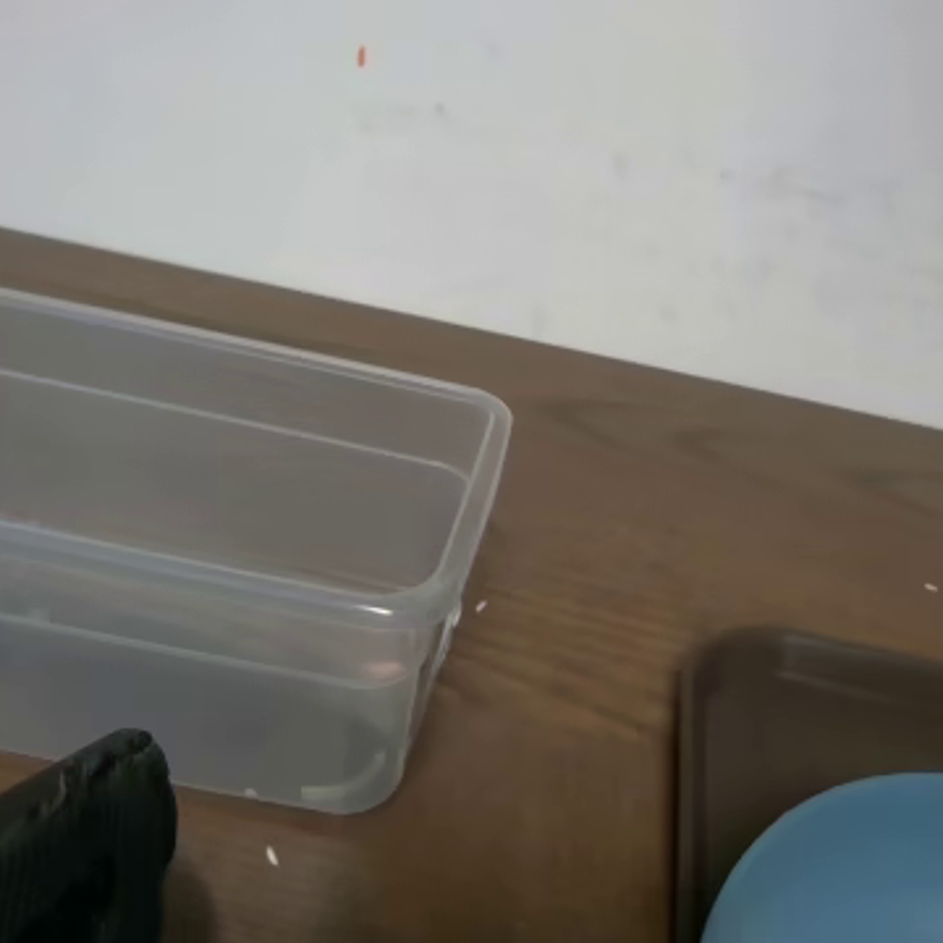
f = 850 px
> How far should the hand move laterally to line up with the light-blue cup seen at <852, 876>? Report lengths in m. Roughly is fine.
Compared with the fingertips, the light-blue cup seen at <852, 876> sits off to the side by 0.10 metres right.
> How far do you have to raise or lower the gripper, in its own frame, to point straight at the light-blue cup seen at <852, 876>? Report lengths in m. Roughly is fine.
On the wrist cam picture, the light-blue cup seen at <852, 876> is away from where the fingers aim, vertically, by 0.17 metres down.
> Along the approach vector, what's the offset from the TCP to the light-blue cup seen at <852, 876>? Report lengths in m. Roughly is fine.
The light-blue cup seen at <852, 876> lies ahead of the gripper tips, along the gripper axis, by 0.12 metres.
